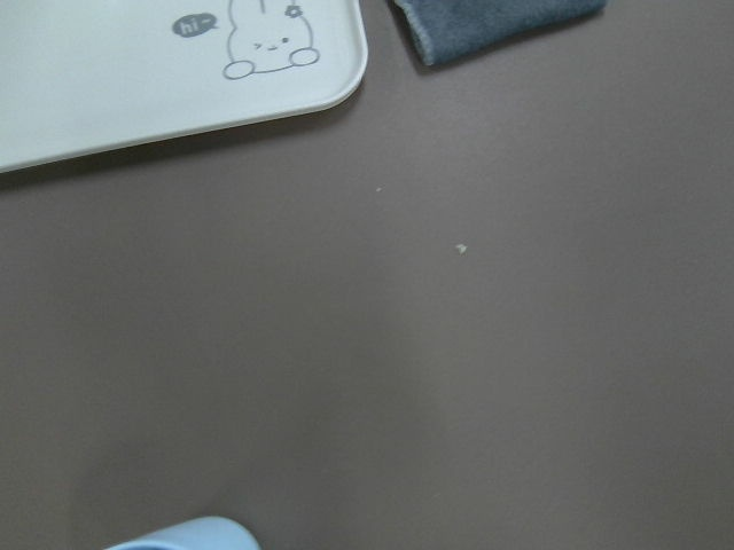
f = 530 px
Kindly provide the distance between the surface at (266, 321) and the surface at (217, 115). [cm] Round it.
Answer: about 13cm
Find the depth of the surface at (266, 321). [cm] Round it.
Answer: about 30cm
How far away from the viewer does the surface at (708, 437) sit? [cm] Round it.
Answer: about 28cm
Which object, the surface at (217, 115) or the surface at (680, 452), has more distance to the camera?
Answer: the surface at (217, 115)
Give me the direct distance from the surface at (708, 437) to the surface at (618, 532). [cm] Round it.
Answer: about 7cm
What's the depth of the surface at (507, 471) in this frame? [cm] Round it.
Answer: about 28cm
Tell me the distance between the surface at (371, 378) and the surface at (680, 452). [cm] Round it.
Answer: about 17cm
